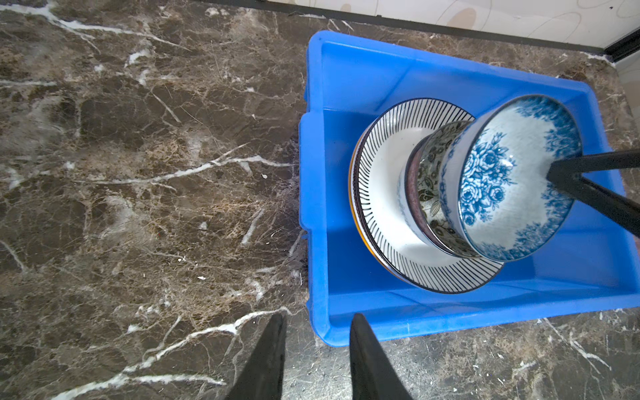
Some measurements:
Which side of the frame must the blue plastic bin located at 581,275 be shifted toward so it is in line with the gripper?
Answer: Left.
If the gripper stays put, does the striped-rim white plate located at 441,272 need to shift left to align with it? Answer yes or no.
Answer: Yes.
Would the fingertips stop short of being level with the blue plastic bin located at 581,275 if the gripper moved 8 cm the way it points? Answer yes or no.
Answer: Yes.
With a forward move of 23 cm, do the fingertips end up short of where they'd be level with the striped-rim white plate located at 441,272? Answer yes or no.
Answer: No.
